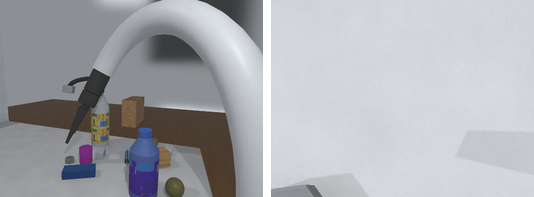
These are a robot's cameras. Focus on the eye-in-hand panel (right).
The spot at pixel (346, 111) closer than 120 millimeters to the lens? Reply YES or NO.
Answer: NO.
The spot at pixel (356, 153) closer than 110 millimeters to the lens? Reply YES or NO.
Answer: NO.
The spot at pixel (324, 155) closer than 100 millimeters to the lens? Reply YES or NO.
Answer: NO.
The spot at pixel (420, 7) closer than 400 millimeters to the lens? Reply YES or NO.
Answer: YES.
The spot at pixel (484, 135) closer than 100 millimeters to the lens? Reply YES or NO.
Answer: NO.
